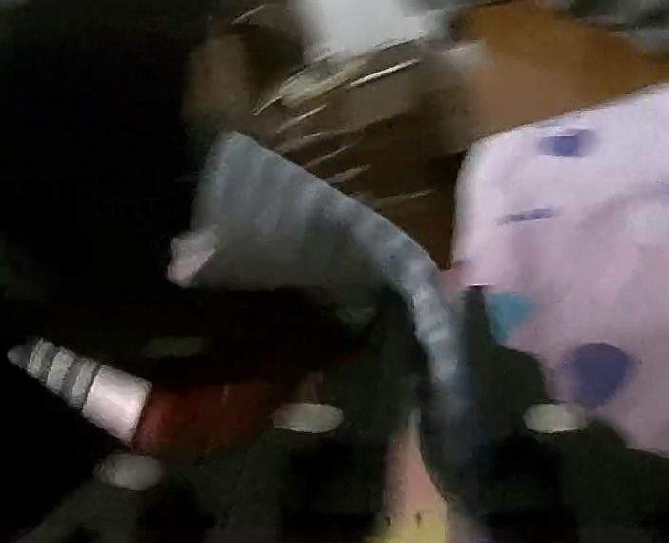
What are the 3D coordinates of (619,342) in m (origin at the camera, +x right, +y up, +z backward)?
(0.170, -0.049, -0.325)

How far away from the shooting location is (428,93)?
1.314 m

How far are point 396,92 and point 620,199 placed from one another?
1017mm

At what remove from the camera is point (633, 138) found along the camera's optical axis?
442mm

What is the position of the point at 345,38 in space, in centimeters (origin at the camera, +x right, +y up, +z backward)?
(2.3, 64.2, -153.6)

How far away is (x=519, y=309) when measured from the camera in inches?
14.98

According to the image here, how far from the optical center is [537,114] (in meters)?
0.537

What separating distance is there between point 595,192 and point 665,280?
0.361 feet

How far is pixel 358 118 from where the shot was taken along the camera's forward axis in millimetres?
1324

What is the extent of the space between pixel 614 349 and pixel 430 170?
1.072 meters

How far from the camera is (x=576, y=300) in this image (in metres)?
0.362

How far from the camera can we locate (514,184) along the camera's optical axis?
1.547ft

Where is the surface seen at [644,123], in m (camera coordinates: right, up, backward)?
(0.269, 0.122, -0.447)

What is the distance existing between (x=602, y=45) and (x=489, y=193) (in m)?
0.266

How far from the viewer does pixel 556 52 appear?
23.72 inches

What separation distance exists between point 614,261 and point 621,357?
81 millimetres

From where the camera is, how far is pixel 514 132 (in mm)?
523
